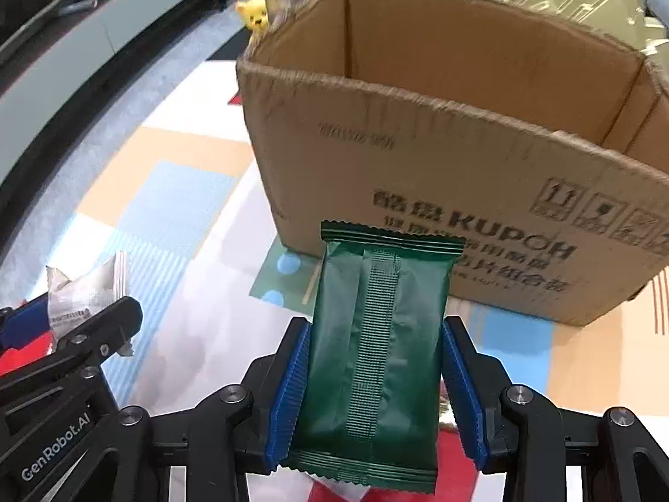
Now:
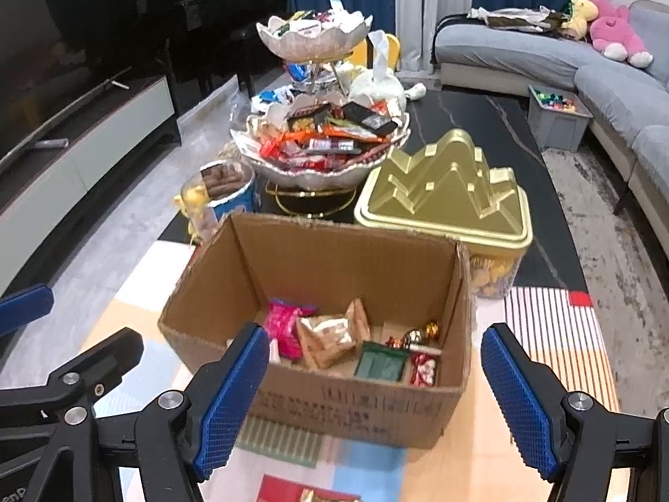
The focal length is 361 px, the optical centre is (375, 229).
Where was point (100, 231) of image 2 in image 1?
[126, 96]
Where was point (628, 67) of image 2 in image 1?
out of view
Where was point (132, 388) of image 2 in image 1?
[154, 233]
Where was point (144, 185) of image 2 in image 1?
[178, 49]
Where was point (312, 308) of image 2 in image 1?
hidden
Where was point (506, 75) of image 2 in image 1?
out of view
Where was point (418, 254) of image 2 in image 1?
[598, 63]
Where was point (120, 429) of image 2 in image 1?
on the gripper
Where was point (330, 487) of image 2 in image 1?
hidden
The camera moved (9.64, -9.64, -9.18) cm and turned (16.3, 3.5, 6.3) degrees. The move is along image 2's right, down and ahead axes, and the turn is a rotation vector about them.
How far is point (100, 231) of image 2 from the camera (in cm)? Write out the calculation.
Same point in image 1: (126, 96)
Lens distortion: too large to triangulate
Depth by eye: about 117.2 cm
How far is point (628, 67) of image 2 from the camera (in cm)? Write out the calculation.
Same point in image 1: out of view, so can't triangulate
Depth by eye: about 150.9 cm
